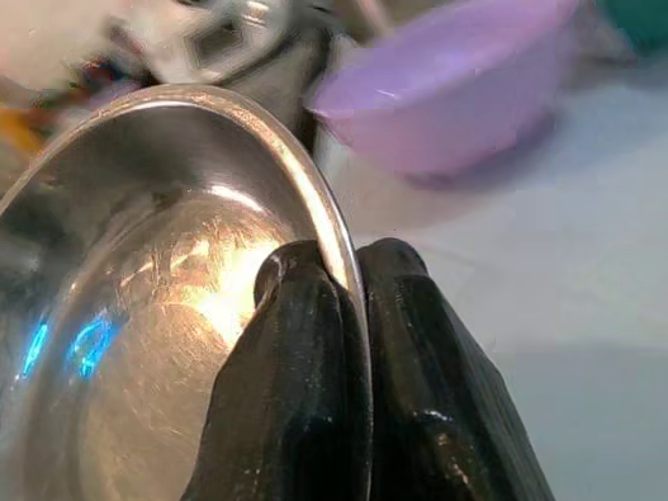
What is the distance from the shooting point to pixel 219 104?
0.379ft

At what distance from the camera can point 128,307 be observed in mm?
165

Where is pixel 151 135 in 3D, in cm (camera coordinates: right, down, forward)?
(-5.1, -3.2, 14.1)

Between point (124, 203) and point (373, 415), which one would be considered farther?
point (124, 203)

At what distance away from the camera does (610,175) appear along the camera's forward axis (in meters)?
0.24

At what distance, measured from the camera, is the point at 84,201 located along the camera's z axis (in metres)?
0.16

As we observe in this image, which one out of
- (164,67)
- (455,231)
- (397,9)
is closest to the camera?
(455,231)

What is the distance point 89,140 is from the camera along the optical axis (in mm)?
148

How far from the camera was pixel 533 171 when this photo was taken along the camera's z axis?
10.59 inches

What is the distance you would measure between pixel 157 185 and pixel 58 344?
0.07 metres

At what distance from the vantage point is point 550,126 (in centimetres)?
29.0

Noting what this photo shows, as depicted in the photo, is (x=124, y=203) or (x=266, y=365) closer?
(x=266, y=365)

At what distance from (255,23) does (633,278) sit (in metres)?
0.78

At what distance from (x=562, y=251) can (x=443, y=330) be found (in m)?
0.17

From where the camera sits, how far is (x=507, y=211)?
255 millimetres

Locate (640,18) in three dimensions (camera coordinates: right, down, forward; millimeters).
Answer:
(157, -119, 267)

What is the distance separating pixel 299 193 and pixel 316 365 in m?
0.04

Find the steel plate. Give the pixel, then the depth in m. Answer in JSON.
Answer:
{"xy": [134, 353], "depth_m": 0.157}
